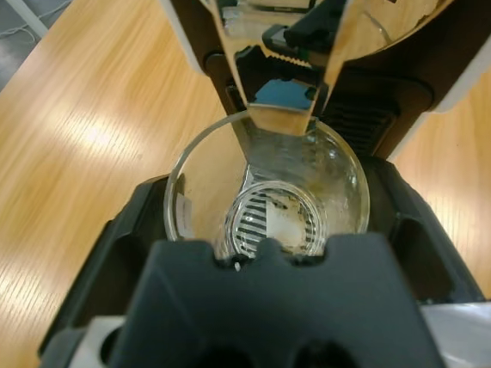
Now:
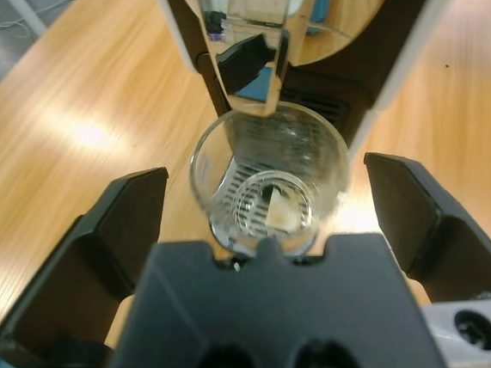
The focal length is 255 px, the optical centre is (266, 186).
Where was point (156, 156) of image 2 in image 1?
[164, 166]
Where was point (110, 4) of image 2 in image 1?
[108, 3]
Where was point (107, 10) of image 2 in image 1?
[105, 10]
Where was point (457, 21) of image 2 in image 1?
out of view
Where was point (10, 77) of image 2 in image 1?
[10, 87]
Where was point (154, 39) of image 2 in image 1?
[156, 38]
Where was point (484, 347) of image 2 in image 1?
on the gripper
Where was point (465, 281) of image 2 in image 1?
on the gripper
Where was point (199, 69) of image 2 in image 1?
[207, 73]
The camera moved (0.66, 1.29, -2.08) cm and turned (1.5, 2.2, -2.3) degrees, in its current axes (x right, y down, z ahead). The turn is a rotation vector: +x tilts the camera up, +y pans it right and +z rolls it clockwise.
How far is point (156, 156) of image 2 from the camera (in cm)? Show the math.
Match in image 1: (164, 166)
Lens distortion: small
Corrected for the turn = (164, 166) rotated by (-1.5, -2.2, 2.3) degrees = (153, 168)
Shift in y = 168 − 156 = 12 px
Pixels from centre = 168 − 186 = -18 px
Depth = (focal length × move down − pixels from centre × move ahead) ÷ shift = (255 × 1.29 − (-18) × (-2.08)) ÷ 12 = (328.95 − 37.44) ÷ 12 = 291.51 ÷ 12 = 24.3 cm
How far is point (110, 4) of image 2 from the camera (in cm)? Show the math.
Match in image 1: (108, 3)
Lens distortion: small
Corrected for the turn = (108, 3) rotated by (-1.5, -2.2, 2.3) degrees = (105, 2)
Shift in x = 105 − 110 = -5 px, too small to triangulate
Depth by eye ≈ 34.4 cm
